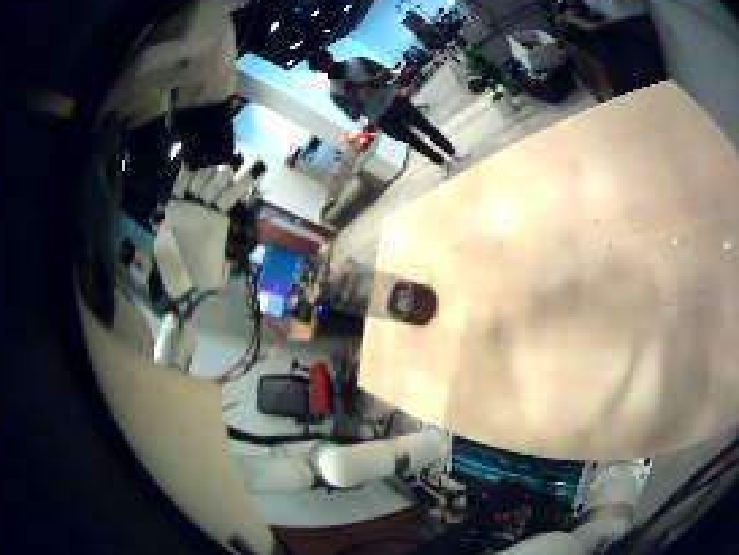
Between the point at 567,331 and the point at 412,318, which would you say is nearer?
the point at 567,331

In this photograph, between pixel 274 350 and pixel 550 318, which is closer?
pixel 550 318

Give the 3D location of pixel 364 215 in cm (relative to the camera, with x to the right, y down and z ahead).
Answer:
(-12.7, -106.9, 350.8)

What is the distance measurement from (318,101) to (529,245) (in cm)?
417.1

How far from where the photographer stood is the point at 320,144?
12.506 feet

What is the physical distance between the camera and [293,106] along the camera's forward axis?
285.1 centimetres

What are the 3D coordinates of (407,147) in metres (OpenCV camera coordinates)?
(0.480, -2.008, 2.738)

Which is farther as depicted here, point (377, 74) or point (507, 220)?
point (377, 74)

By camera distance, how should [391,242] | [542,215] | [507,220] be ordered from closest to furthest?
[542,215] < [507,220] < [391,242]

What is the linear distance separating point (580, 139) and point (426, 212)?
541 mm

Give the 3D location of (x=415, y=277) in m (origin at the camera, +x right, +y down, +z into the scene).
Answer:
(0.146, 0.002, 0.649)

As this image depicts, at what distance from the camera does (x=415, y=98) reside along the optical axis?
3631 millimetres

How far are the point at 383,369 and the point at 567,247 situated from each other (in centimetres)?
64.9

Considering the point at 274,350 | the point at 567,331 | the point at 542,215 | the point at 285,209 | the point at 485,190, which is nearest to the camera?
the point at 567,331

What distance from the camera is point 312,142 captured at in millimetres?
3735

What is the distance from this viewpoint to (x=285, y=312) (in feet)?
6.958

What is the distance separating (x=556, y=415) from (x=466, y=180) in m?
0.654

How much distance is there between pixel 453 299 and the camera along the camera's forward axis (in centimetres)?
48.7

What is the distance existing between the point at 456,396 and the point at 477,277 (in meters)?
0.288

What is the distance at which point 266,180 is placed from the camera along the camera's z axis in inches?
145.36

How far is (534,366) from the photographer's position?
0.894 ft

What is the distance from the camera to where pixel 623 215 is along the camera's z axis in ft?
0.491

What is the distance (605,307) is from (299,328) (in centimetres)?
206.6
